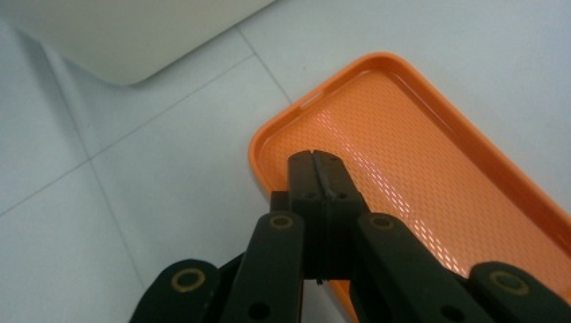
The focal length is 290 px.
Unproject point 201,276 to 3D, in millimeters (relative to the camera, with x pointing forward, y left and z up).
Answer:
(55, 16, -22)

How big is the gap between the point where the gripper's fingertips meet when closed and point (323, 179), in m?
0.030

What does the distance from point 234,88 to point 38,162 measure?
10.1cm

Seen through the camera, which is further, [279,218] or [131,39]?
[131,39]

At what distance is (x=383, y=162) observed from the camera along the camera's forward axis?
0.380 ft

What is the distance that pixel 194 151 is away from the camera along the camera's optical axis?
0.129 m

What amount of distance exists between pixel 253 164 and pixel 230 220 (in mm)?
27

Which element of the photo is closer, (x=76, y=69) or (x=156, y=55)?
(x=156, y=55)

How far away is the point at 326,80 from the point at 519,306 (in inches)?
4.03

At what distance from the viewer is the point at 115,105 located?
14.1cm

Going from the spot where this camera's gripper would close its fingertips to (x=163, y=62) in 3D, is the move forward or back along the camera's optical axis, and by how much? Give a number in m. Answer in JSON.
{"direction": "forward", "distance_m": 0.021}

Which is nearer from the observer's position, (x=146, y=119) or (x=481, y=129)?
(x=481, y=129)

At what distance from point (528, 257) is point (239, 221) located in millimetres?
102

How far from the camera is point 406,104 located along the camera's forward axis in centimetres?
12.0

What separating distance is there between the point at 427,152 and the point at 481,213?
0.095 feet

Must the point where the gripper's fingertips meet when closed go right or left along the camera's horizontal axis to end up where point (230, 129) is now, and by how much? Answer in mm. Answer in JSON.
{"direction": "left", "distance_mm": 33}

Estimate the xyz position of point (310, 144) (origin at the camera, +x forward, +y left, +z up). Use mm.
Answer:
(105, -9, 6)

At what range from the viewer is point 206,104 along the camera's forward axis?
0.134 meters

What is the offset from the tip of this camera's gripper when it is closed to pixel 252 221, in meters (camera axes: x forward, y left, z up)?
(0.006, 0.022, -0.018)

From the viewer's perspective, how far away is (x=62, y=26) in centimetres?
9.9

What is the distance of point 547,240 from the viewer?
0.337 ft

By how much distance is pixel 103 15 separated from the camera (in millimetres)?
99

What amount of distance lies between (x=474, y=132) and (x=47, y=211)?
18.6 centimetres

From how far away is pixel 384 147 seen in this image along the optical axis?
117 millimetres

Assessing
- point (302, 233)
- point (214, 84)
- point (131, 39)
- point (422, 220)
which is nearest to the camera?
point (302, 233)

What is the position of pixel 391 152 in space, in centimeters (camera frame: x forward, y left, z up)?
(11.6, -4.2, 0.3)

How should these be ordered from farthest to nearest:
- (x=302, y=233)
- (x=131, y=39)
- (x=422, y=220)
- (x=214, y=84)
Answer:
(x=214, y=84) → (x=131, y=39) → (x=422, y=220) → (x=302, y=233)
